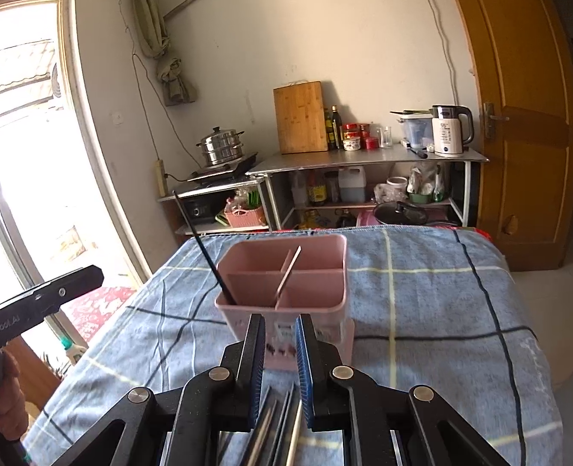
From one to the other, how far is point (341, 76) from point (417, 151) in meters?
0.681

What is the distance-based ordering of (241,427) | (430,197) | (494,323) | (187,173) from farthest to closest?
(187,173)
(430,197)
(494,323)
(241,427)

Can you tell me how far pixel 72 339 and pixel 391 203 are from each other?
1890 millimetres

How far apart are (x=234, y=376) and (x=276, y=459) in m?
0.220

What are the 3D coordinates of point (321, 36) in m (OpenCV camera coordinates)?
(0.223, -1.207, 1.266)

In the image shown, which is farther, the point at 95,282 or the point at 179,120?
the point at 179,120

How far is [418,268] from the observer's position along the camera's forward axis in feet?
1.395

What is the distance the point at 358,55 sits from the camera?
1267mm

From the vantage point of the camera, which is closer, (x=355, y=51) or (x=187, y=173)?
(x=355, y=51)

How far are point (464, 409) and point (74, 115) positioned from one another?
181.5 centimetres

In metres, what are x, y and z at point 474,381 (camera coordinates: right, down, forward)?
(0.223, 0.165, 0.212)

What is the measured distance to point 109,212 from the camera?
127.9 centimetres

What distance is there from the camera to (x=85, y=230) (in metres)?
3.025

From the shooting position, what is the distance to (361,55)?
49.71 inches

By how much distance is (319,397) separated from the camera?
2.69 inches

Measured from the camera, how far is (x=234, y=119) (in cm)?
166.9

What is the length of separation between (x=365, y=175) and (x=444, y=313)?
1.342 m

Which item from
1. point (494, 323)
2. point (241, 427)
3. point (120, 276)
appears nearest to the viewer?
point (241, 427)

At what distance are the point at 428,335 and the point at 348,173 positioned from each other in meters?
1.313

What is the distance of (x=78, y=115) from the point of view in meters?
1.017

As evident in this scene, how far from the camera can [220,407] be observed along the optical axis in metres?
0.061

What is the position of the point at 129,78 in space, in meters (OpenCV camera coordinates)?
(-0.953, -0.990, 1.219)

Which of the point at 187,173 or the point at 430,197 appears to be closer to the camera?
the point at 430,197
